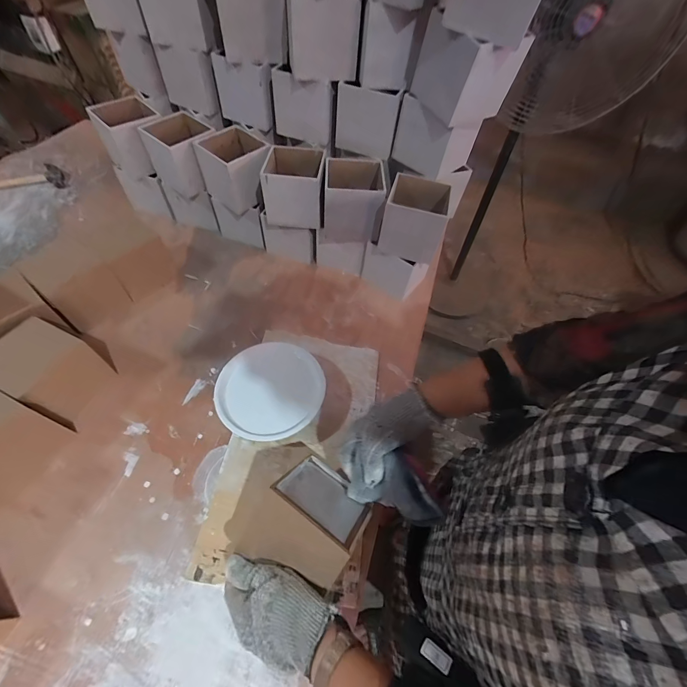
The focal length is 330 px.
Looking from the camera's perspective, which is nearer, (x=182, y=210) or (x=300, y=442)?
(x=300, y=442)

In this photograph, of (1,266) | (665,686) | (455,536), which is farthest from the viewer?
(1,266)

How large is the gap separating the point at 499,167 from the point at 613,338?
1.271 meters

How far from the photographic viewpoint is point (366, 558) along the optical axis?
47.2 centimetres

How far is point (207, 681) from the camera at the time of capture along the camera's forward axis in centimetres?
38.8

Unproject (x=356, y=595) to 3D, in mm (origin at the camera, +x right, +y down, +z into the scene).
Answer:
(17, 334, 440)

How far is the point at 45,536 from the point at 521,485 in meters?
0.605

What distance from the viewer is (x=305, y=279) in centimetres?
74.8

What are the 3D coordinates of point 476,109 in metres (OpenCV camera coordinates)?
(0.215, -0.379, 0.537)

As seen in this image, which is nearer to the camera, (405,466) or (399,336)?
(405,466)

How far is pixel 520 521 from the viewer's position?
0.217 meters

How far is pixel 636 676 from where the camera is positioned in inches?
5.39

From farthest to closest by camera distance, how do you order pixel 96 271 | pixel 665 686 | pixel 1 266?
pixel 1 266
pixel 96 271
pixel 665 686

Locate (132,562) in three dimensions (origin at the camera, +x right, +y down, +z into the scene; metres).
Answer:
(-0.285, 0.295, 0.448)

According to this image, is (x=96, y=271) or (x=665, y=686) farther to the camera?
(x=96, y=271)

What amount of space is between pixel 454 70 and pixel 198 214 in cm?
61.4

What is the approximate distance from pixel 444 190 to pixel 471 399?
1.412ft

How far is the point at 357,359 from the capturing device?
64.0cm

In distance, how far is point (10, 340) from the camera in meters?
0.500

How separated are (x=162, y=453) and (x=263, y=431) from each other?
0.175m

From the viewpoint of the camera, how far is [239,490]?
50.5 centimetres

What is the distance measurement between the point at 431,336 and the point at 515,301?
1.666 feet

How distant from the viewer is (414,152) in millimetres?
644
